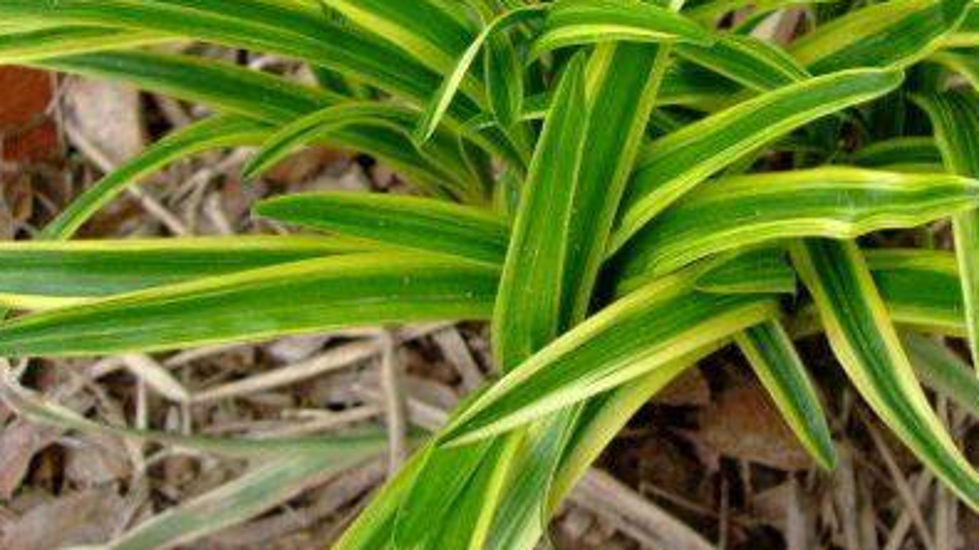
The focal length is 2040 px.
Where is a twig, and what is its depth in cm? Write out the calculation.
Location: (303, 367)
Edges: (192, 402), (434, 328)
Apparent size = sqrt((434 - 192)^2 + (402 - 328)^2) = 253 px
Actual size ≈ 8.1 cm
Distance = focal length * actual size / apparent size = 2040 * 8.1 / 253 = 65.3 cm
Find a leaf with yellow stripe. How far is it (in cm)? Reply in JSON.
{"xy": [898, 382], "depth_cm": 53.8}
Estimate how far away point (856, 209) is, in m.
0.507
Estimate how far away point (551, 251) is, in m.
0.524
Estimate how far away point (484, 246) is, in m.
0.549
